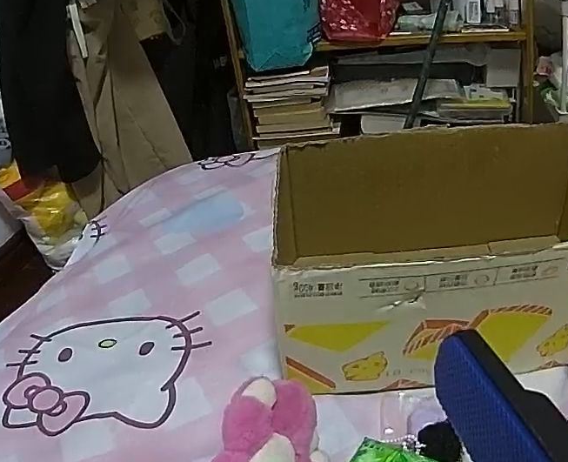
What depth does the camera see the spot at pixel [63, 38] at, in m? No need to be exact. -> 1.00m
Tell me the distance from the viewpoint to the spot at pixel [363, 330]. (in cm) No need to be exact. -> 30cm
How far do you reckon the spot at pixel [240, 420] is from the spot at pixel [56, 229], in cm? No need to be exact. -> 106cm
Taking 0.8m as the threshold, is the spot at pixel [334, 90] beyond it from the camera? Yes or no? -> Yes
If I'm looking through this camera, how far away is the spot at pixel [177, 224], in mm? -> 562mm
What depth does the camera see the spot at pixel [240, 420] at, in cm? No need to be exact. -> 27cm
